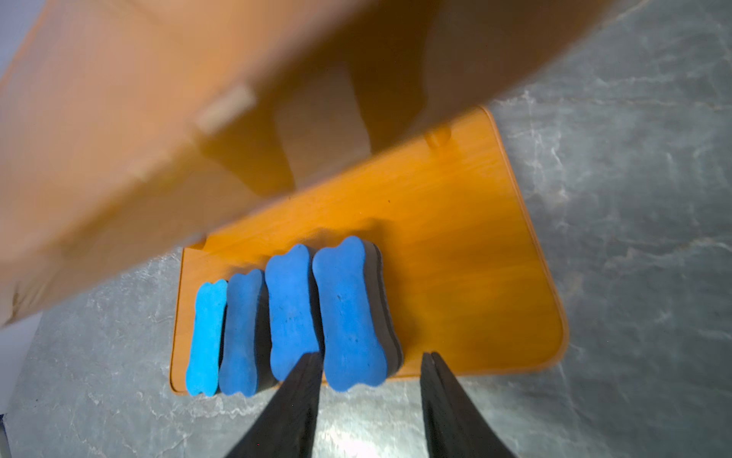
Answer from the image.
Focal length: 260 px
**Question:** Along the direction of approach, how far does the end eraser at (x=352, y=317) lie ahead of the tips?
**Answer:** 0.029 meters

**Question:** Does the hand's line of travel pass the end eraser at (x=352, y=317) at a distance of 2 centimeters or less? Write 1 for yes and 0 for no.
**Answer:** 1

